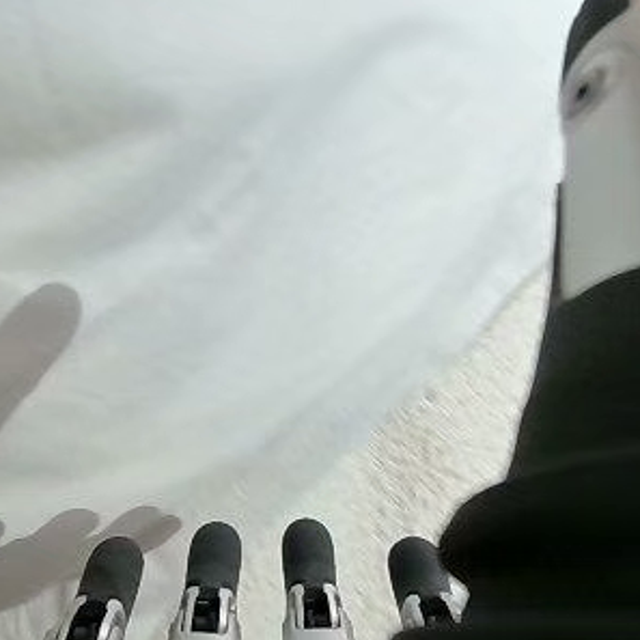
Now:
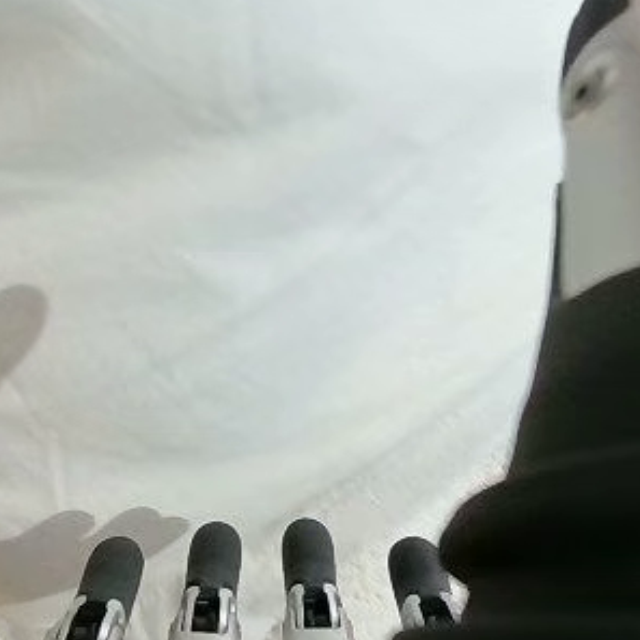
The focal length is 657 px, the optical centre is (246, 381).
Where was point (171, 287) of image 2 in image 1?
out of view
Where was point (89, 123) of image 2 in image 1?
out of view
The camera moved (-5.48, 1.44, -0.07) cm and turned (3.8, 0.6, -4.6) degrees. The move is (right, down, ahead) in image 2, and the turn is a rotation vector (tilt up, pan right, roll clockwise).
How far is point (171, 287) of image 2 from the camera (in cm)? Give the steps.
Match in image 1: out of view, so can't triangulate
Estimated depth ≈ 20.9 cm
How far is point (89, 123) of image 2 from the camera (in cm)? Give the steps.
Match in image 1: out of view, so can't triangulate
Estimated depth ≈ 18.0 cm
